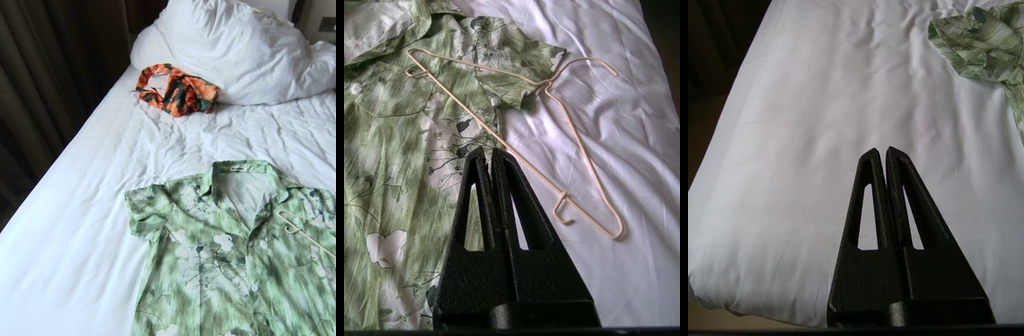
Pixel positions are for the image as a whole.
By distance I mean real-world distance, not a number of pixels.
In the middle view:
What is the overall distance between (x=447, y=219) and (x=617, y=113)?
27.4 cm

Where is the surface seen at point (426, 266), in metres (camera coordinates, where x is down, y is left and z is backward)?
(0.096, 0.084, -0.283)

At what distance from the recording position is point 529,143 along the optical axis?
0.382 metres

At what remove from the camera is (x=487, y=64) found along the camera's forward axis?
45.3cm

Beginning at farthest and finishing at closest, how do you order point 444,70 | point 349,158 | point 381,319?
1. point 444,70
2. point 349,158
3. point 381,319

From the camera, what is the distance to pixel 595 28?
20.90 inches

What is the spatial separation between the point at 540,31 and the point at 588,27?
0.272 ft

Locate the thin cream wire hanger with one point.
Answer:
(521, 162)

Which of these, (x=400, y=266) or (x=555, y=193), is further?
(x=555, y=193)

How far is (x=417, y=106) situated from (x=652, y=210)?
31.2cm

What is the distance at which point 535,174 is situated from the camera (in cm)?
35.8

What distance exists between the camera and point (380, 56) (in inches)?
17.91

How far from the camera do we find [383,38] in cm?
46.8

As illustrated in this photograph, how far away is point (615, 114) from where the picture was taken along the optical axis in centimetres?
43.0

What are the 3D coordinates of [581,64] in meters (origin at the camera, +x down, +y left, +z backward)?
(-0.157, -0.103, -0.480)

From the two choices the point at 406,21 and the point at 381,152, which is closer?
the point at 381,152

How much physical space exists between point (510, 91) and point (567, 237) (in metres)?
0.200

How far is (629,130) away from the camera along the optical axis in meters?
0.420
